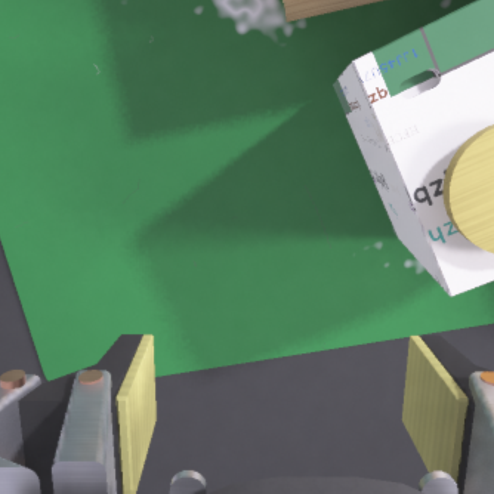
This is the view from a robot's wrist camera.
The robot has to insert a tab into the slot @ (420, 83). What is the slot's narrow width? 0.5 cm.
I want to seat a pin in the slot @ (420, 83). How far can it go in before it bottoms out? 0.4 cm.
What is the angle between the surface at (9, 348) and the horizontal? 0°.
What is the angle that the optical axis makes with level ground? 75°.
